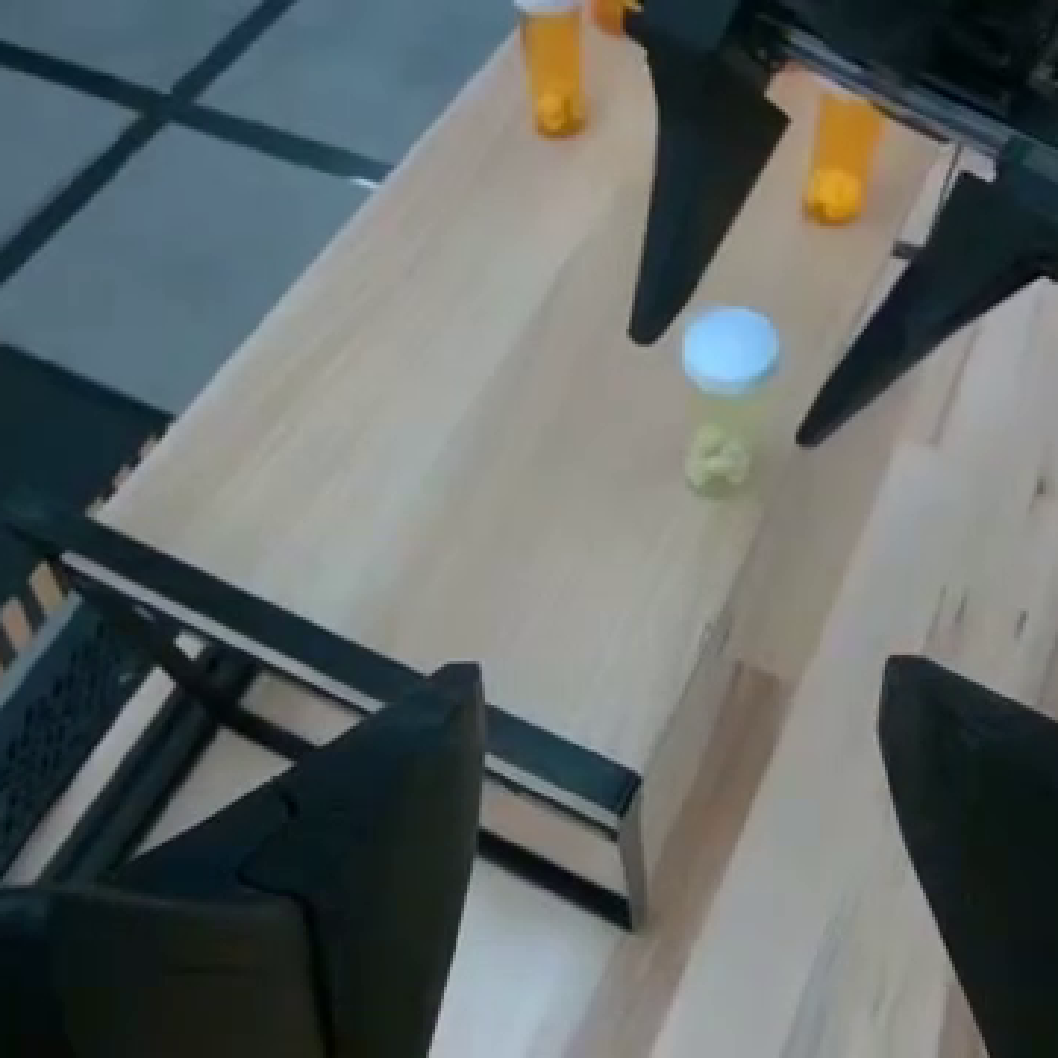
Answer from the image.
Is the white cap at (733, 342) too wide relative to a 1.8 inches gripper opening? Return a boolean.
False
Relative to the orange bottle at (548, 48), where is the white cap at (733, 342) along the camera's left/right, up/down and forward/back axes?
2.2 inches right / 5.3 inches down / 4.2 inches back.
